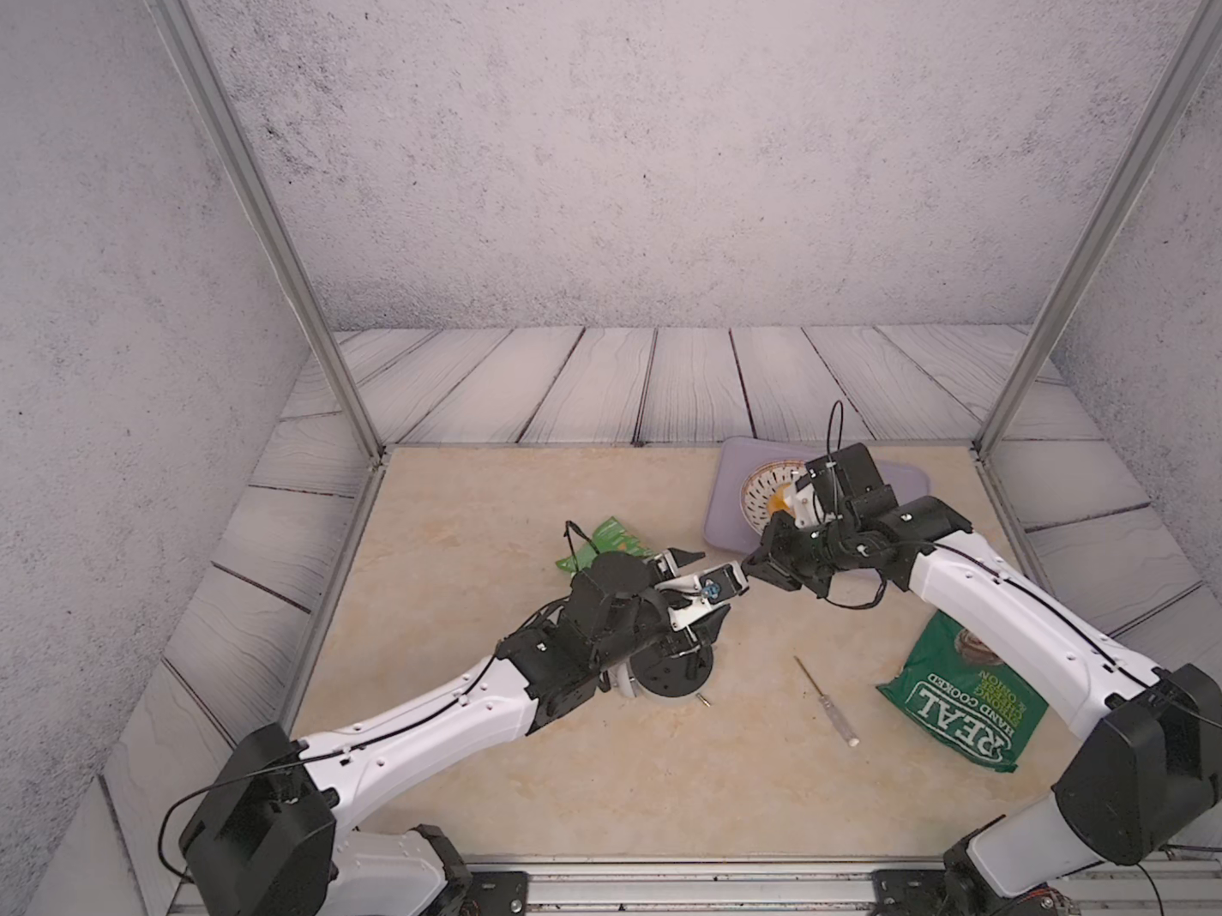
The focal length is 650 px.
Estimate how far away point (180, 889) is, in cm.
76.6
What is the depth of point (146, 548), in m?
0.708
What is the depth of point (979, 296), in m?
1.038
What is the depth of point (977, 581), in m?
0.529
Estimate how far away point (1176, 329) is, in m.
0.825
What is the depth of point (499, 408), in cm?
120.8
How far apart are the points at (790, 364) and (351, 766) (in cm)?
92.1
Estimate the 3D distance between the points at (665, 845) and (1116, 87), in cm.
110.1
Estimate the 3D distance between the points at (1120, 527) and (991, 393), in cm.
34.5
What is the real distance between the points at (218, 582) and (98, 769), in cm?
24.2
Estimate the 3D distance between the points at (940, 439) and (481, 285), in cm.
89.7
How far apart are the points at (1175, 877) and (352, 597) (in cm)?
117.0
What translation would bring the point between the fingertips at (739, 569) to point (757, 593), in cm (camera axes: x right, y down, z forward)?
1.7, 2.6, -3.4
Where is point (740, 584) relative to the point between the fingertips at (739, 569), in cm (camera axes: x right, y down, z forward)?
-2.4, -0.4, -16.8
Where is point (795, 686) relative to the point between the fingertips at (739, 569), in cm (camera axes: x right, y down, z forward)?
9.5, 18.0, 10.7
